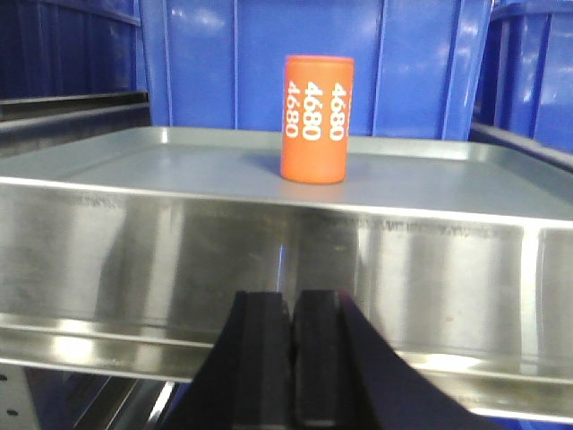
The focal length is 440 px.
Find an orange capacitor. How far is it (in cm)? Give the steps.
Pixel: (317, 80)
Edges: (314, 183), (320, 56)
Size in pixels = √((320 − 314)² + (183 − 56)²) = 127 px
Real size ≈ 7.9 cm
Depth = focal length × real size / size in pixels = 440 × 7.9 / 127 = 27.4 cm
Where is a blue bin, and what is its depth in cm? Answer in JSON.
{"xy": [216, 53], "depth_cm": 42.9}
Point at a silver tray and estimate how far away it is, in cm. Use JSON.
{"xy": [134, 230], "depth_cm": 19.1}
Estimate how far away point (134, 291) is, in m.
0.20
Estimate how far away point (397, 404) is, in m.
0.07
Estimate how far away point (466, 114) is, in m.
0.43
